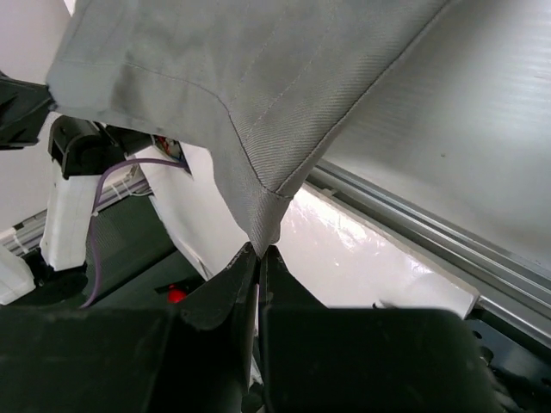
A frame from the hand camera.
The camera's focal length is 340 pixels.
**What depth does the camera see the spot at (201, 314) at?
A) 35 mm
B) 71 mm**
B) 71 mm

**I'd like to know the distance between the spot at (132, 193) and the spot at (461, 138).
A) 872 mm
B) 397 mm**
A) 872 mm

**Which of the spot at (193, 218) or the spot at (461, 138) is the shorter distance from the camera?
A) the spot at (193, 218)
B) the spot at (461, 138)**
B) the spot at (461, 138)

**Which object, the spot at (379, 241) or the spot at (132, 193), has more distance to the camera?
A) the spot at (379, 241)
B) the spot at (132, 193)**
B) the spot at (132, 193)

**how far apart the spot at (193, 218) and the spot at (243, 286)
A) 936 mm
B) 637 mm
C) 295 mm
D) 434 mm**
B) 637 mm

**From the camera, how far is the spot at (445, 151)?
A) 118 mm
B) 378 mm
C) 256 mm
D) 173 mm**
D) 173 mm

